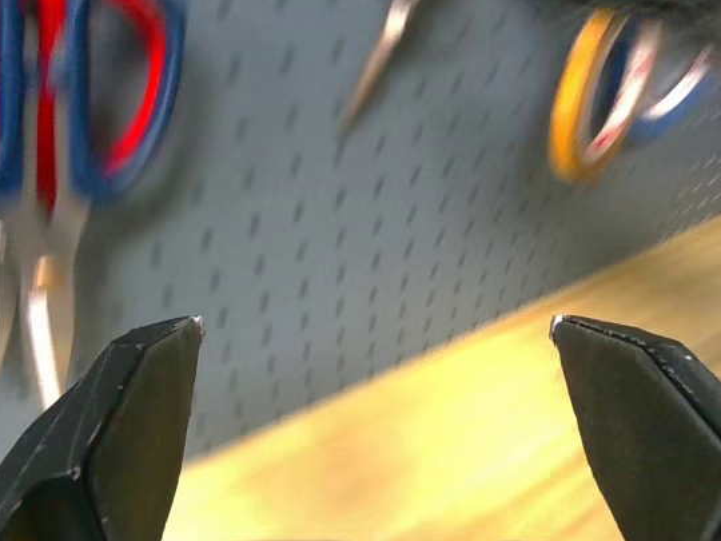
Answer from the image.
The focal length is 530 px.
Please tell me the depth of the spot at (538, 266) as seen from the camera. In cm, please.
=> ~41.2 cm
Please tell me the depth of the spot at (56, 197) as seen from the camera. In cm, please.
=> ~17.6 cm
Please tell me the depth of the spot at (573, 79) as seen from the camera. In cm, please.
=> ~28.0 cm
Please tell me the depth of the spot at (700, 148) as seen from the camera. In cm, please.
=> ~45.9 cm
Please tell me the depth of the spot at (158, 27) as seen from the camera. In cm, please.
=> ~17.8 cm
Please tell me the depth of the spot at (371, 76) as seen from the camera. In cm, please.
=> ~24.5 cm
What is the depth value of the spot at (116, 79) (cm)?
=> ~18.4 cm
